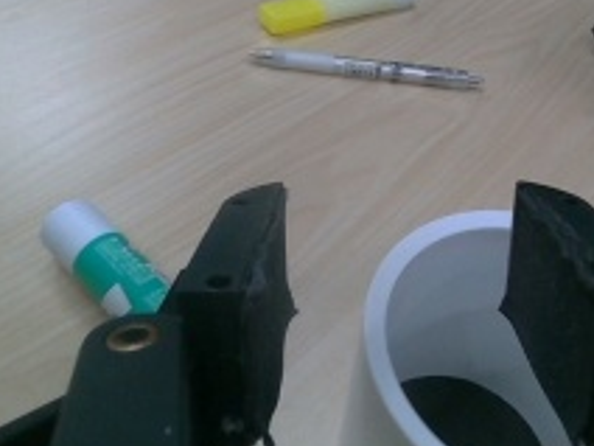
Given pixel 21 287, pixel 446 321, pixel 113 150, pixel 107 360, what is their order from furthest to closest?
pixel 113 150
pixel 21 287
pixel 446 321
pixel 107 360

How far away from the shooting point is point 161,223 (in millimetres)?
290

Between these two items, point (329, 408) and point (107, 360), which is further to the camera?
point (329, 408)

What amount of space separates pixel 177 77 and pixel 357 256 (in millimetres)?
164

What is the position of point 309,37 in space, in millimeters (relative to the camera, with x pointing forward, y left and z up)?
(405, -9, 125)

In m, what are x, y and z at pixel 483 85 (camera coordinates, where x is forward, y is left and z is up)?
(0.382, -0.121, 0.089)

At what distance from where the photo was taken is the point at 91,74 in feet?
1.19

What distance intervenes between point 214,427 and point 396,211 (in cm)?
23.5

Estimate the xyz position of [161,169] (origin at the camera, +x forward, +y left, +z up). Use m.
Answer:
(0.313, 0.068, 0.027)

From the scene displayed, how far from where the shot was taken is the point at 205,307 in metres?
0.07

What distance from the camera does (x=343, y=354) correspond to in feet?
0.82

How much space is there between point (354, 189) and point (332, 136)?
4.2 centimetres

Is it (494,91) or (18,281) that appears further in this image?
(494,91)

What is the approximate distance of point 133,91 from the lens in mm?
354

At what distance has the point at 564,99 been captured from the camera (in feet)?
1.25

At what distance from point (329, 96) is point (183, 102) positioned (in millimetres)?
86

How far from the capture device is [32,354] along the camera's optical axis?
243 mm

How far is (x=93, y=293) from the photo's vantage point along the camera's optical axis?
24.5 cm

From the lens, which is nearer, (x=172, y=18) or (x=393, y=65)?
(x=393, y=65)

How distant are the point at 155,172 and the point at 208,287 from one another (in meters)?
0.25

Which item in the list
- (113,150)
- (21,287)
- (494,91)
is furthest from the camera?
(494,91)

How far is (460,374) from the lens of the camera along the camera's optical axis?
224 mm

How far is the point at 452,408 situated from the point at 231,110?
207 mm
